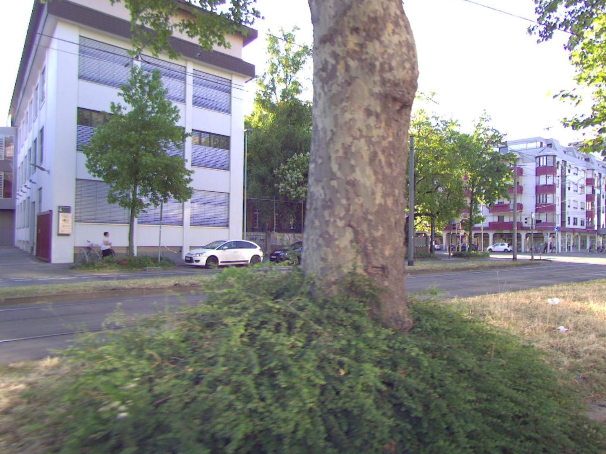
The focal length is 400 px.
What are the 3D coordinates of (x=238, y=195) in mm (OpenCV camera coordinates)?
(-4441, -2067, 27742)

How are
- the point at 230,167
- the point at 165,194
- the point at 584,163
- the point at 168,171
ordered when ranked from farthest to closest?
the point at 584,163
the point at 230,167
the point at 165,194
the point at 168,171

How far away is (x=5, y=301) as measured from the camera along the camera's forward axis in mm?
8972

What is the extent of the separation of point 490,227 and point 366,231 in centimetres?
7045

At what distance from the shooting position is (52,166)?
21069mm

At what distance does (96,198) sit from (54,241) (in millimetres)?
3010

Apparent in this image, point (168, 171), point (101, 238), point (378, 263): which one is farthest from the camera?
point (101, 238)

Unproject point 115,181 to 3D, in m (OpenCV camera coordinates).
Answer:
(-9.17, -2.12, 19.93)

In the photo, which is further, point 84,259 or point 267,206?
point 267,206

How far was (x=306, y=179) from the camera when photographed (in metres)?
3.36

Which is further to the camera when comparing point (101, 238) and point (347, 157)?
point (101, 238)

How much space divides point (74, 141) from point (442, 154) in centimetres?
2352

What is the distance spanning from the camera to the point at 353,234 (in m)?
3.07

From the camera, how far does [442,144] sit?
30409mm

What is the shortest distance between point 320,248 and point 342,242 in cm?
17

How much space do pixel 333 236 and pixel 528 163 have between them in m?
69.7

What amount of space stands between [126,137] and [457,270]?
16371 millimetres

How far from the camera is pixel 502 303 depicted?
6.95 m

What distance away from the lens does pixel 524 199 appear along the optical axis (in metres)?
62.7

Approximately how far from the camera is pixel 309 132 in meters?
3.43

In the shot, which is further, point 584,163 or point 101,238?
point 584,163

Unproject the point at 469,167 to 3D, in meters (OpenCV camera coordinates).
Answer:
(15.72, -5.38, 37.50)

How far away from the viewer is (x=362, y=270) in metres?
3.07
